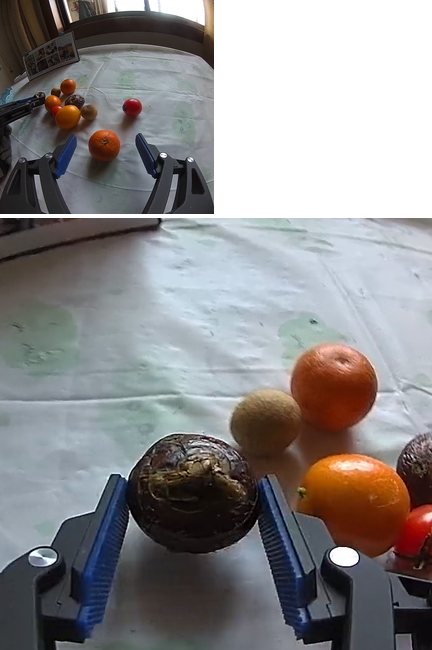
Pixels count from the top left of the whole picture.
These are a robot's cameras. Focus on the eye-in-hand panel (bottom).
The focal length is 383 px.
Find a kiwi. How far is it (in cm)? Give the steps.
Pixel: (264, 421)
Edges: (230, 424), (301, 424)
Size in pixels = 301 − 230 = 71 px
True size ≈ 2.8 cm
Distance from the camera = focal length × true size ÷ size in pixels = 383 × 2.8 ÷ 71 = 15.1 cm
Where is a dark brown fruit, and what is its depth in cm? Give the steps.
Pixel: (195, 502)
Edges: (128, 488), (258, 499)
Size in pixels = √((258 − 128)² + (499 − 488)²) = 130 px
True size ≈ 3.9 cm
Distance from the camera = focal length × true size ÷ size in pixels = 383 × 3.9 ÷ 130 = 11.5 cm
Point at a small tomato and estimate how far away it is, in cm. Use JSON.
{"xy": [426, 537], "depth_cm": 10.6}
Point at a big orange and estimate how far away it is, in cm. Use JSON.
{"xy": [357, 502], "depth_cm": 10.9}
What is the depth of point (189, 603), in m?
0.111
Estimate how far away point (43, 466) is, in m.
0.144
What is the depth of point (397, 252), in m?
0.302
